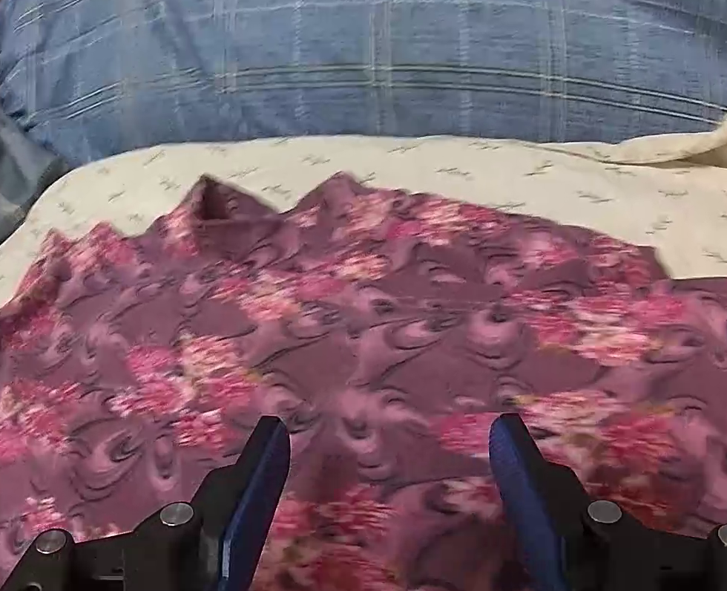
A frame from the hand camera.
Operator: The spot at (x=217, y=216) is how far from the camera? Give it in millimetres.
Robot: 295
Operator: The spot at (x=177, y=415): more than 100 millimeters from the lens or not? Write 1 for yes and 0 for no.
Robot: 1
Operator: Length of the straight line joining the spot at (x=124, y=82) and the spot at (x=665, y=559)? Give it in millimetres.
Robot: 577
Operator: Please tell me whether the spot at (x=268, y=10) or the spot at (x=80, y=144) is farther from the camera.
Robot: spot at (x=80, y=144)
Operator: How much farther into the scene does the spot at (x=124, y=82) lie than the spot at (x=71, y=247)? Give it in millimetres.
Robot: 155
